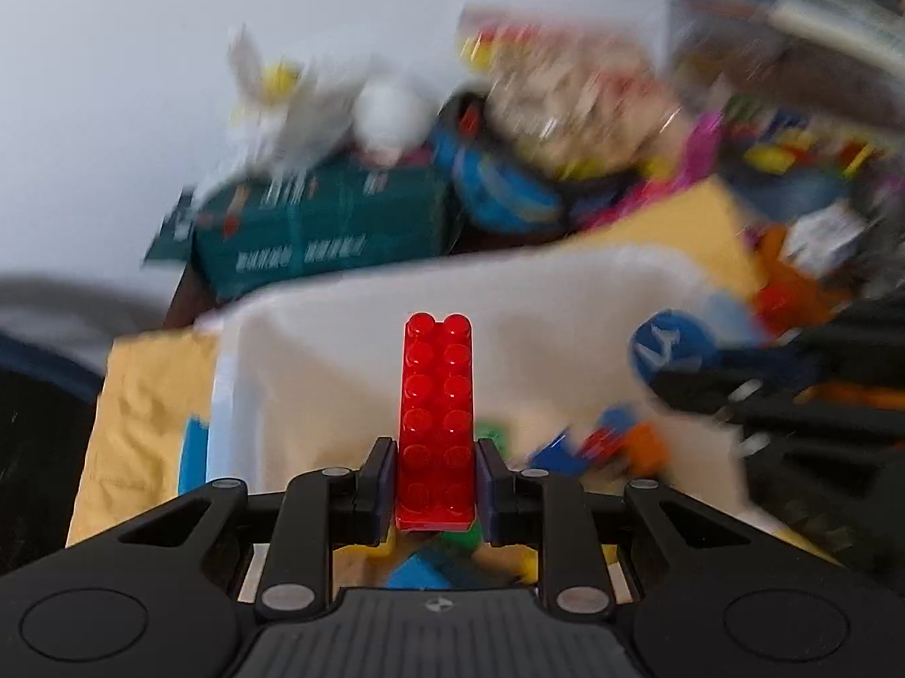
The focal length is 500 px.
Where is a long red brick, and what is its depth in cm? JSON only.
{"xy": [437, 416], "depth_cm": 14.4}
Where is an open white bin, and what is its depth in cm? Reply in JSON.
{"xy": [327, 344], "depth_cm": 26.8}
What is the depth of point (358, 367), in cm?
28.3
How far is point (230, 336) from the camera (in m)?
0.223
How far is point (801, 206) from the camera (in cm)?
42.7
